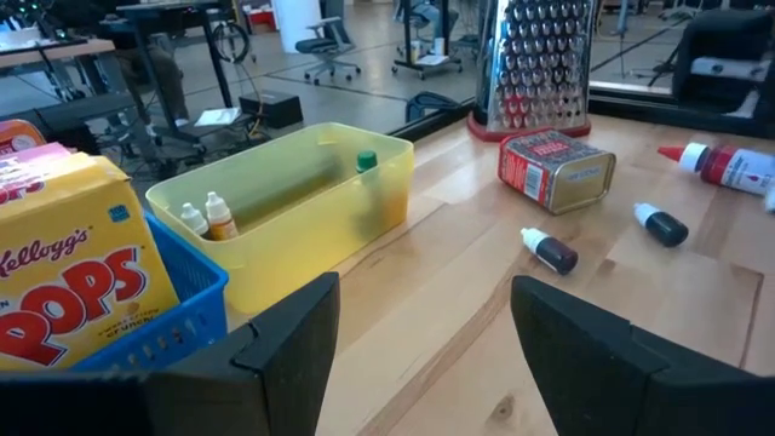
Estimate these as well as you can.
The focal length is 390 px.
### How wide do my fingers need to spread to hold the red tin? Answer in cm. Round it. Digits only.
10

### How far does the camera sit from the red tin? Answer in cm. Round it. Digits only.
32

### Any idea how far the red tin at (556, 170) is from the red bottle at (727, 164)? Answer in cm. Round it. Digits only.
17

